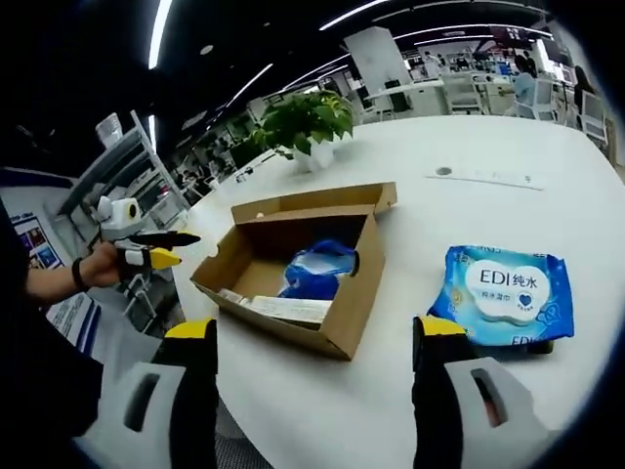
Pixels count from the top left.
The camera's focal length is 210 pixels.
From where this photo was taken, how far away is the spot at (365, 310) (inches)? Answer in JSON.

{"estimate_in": 8.8}

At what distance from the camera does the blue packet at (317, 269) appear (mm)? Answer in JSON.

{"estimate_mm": 255}

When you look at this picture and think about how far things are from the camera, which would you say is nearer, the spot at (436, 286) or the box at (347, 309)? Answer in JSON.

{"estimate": "box at (347, 309)"}

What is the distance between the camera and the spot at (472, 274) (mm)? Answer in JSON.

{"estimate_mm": 169}

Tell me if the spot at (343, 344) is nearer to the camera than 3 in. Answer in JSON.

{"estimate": false}

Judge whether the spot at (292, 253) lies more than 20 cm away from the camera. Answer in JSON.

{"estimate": true}

